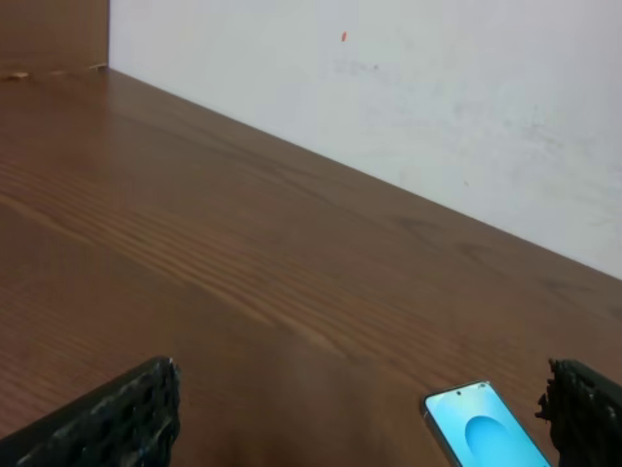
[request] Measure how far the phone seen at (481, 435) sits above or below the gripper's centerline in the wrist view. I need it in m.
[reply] 0.182 metres down
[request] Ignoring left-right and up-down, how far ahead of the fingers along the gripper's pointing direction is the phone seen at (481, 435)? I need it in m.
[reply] 0.131 metres
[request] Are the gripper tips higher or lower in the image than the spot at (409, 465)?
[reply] higher
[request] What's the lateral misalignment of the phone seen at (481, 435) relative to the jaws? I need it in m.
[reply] 0.084 metres to the right
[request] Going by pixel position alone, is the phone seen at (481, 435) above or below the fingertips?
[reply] below
